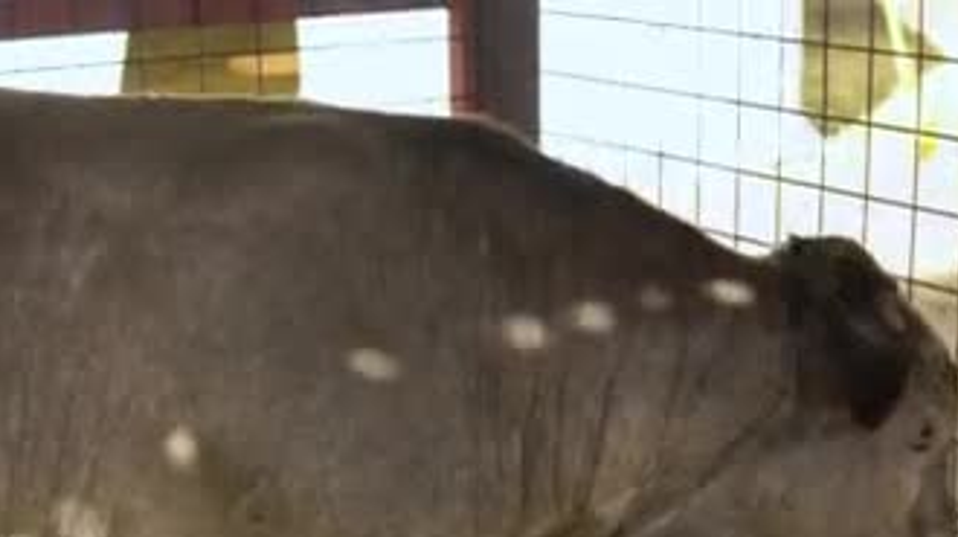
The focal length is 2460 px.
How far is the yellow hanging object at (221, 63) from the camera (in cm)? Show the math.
Opposite edges: (123, 58), (299, 59)
True size ≈ 35.9 cm
Apparent size = √((299 − 123)² + (59 − 58)²) = 176 px
Depth = focal length × true size ÷ apparent size = 2460 × 35.9 ÷ 176 = 501.8 cm
